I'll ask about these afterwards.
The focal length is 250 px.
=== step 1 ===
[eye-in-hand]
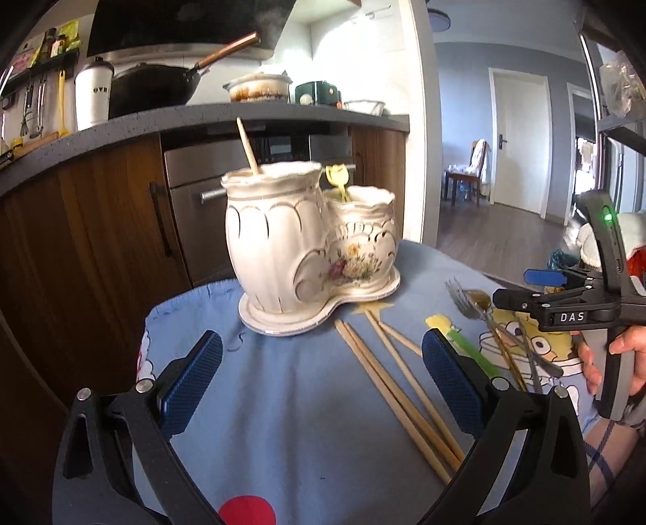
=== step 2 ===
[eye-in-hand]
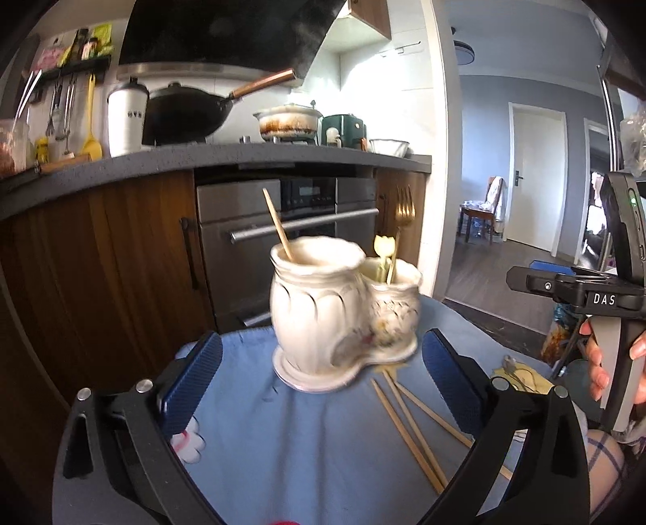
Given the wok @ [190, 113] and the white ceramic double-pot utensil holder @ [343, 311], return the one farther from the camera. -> wok
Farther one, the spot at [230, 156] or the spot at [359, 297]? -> spot at [230, 156]
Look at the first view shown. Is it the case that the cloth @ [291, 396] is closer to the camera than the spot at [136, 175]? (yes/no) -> yes
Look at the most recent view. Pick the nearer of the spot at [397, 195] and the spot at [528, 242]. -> spot at [397, 195]
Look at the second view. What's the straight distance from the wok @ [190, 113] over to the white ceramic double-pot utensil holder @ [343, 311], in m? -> 0.623
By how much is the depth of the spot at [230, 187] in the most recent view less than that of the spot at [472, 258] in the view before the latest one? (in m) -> 0.992
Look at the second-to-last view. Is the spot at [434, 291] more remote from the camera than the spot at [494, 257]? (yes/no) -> no
